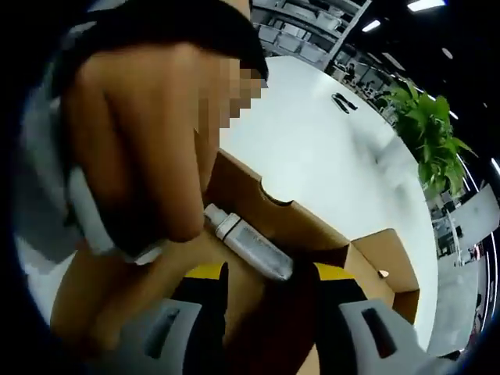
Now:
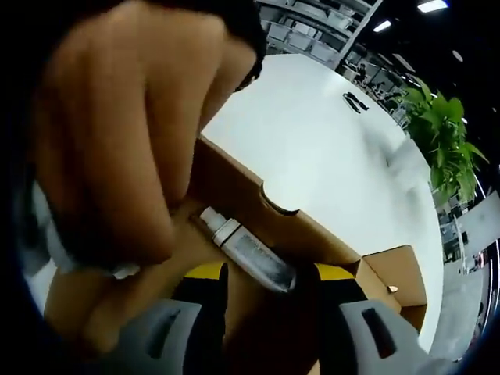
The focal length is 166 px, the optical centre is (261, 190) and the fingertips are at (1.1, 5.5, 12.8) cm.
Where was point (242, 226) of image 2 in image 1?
[242, 220]
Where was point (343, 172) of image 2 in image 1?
[332, 170]
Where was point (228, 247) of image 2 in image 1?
[230, 239]
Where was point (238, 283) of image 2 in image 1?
[239, 274]
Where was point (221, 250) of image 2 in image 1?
[223, 243]
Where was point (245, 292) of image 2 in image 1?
[246, 283]
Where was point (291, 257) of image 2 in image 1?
[287, 246]
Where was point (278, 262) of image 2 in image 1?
[276, 252]
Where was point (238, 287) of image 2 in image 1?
[240, 277]
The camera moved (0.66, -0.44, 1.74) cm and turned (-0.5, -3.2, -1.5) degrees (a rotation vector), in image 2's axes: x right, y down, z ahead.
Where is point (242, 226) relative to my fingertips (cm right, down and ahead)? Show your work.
Match in image 1: (242, 220)
Lens distortion: small
Corrected for the turn = (242, 220) rotated by (0.5, 3.2, 1.5) degrees = (251, 218)
Disparity in x = 251 − 242 = 9 px, too small to triangulate
Estimated depth ≈ 14.6 cm
Right of the camera = (x − centre x) × depth / focal length = (242 − 261) × 14.6 / 166 = -1.7 cm
Down from the camera = (y − centre y) × depth / focal length = (226 − 190) × 14.6 / 166 = 3.2 cm
Offset = (right, down, depth) − fingertips = (-1.7, 3.2, 14.6) − (1.1, 5.5, 12.8) = (-2.8, -2.3, 1.8) cm
Between the fingers? no
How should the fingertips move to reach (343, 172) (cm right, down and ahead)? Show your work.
Match in image 1: (332, 170)
Lens distortion: small
Corrected for the turn = (332, 170) rotated by (0.5, 3.2, 1.5) degrees = (344, 170)
Disparity in y = 170 − 172 = -2 px, too small to triangulate
Estimated depth ≈ 29.0 cm
Right of the camera ≈ 15.8 cm
Down from the camera ≈ -3.5 cm
Offset = (right, down, depth) − fingertips = (15.8, -3.5, 29.0) − (1.1, 5.5, 12.8) = (14.7, -9.0, 16.2) cm
Between the fingers? no
